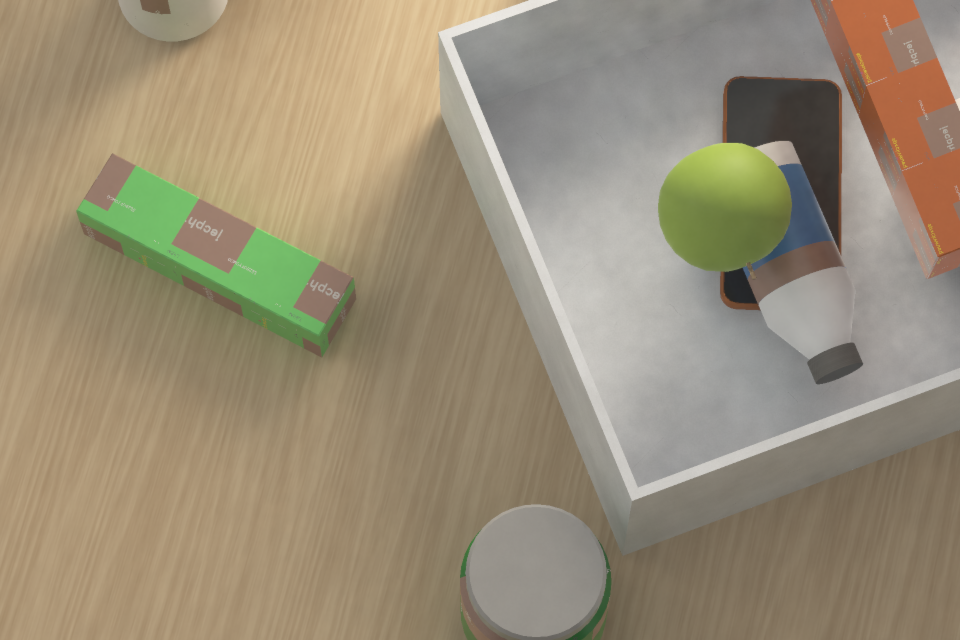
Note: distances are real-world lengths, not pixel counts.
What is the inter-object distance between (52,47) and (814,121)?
47.1cm

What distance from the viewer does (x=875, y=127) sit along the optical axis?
1.788 m

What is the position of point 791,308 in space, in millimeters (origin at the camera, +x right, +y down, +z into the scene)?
(181, -7, 1828)

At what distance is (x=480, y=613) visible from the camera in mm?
1735

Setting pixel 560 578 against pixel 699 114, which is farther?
pixel 699 114

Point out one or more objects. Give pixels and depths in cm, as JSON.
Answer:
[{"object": "box", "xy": [217, 255], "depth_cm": 185.9}]

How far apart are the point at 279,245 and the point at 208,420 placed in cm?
11.2

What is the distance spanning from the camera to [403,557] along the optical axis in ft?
6.044

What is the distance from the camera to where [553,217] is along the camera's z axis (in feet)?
6.258

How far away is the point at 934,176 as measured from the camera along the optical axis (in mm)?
1748

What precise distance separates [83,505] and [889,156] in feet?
1.676

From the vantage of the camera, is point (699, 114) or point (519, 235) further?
point (699, 114)

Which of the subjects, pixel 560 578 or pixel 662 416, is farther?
pixel 662 416

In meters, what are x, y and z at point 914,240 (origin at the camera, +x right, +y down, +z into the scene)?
(0.250, -0.046, 1.814)

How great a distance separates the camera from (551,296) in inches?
69.58

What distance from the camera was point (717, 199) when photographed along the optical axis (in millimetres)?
1771

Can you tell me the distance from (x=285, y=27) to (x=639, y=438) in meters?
0.342

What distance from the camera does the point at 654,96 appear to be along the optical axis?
76.11 inches
